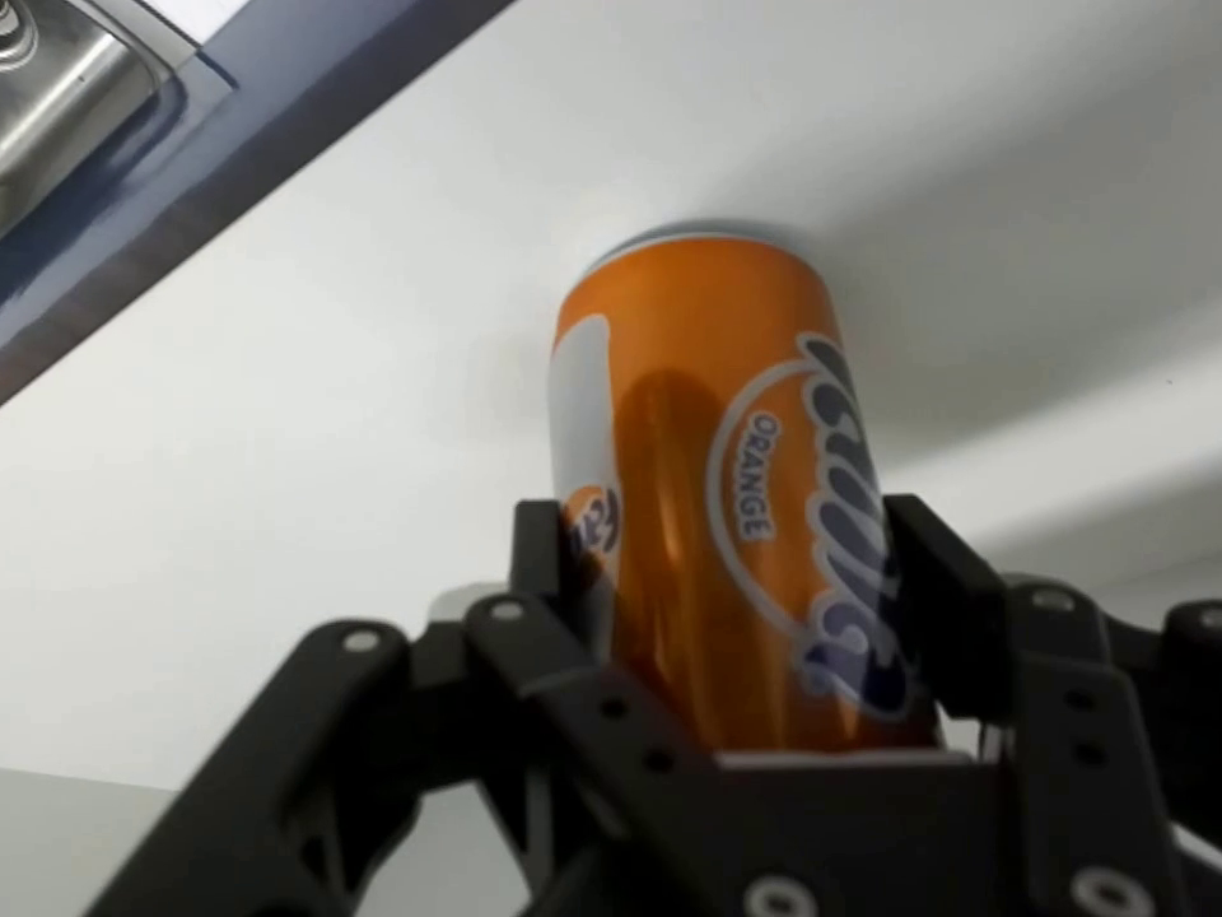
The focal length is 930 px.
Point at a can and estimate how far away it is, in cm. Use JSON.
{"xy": [717, 344], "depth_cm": 14.8}
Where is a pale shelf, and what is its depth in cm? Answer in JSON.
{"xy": [297, 510], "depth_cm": 24.1}
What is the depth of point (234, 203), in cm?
15.8
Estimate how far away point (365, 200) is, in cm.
15.6
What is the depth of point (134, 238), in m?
0.177
